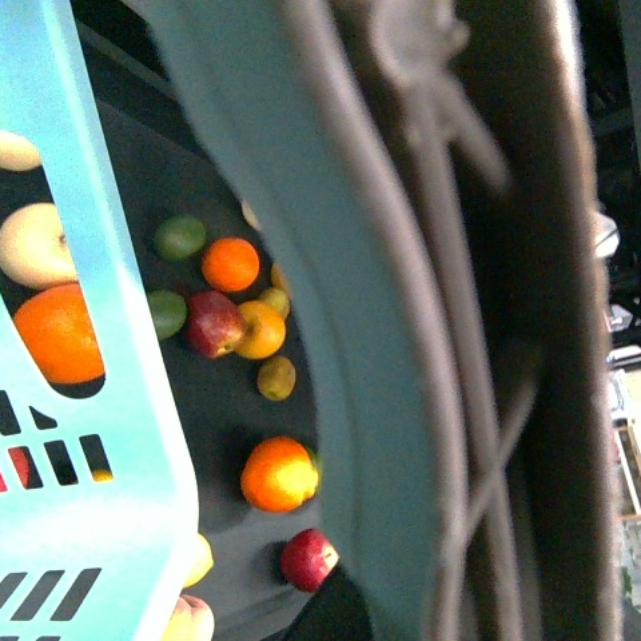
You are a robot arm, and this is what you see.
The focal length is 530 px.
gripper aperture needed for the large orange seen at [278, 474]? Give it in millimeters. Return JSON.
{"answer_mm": 93}

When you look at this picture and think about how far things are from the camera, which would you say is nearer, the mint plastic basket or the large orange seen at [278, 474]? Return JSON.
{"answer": "mint plastic basket"}

